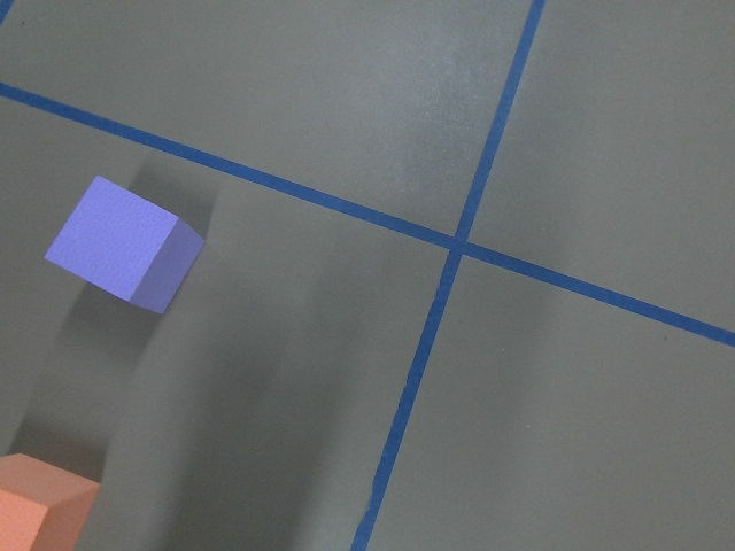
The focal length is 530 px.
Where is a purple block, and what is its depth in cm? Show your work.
Location: (123, 243)
Edge pixels: (71, 215), (183, 276)
Size in pixels = √((183 - 71)² + (276 - 215)²) = 128 px
Actual size ≈ 8.0 cm
Distance from the camera = focal length · actual size / size in pixels = 530 · 8.0 / 128 = 33.1 cm
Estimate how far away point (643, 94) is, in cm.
42.2
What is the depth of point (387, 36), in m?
0.42
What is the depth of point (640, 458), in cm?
37.0
